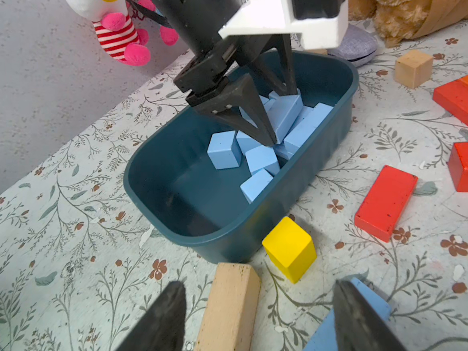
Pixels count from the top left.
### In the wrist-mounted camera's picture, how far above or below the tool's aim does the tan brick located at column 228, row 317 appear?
Nudge it 3.8 in down.

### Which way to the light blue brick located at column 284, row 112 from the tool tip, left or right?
Going by the photo, right.

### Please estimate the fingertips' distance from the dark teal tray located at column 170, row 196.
It measures 9.4 in.

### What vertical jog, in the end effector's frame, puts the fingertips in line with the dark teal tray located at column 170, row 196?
Move 4.0 in down.

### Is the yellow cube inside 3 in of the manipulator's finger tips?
No.

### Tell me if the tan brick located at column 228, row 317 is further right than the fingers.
No.

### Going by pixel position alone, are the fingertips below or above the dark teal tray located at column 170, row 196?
The fingertips appear below the dark teal tray located at column 170, row 196 in the camera image.

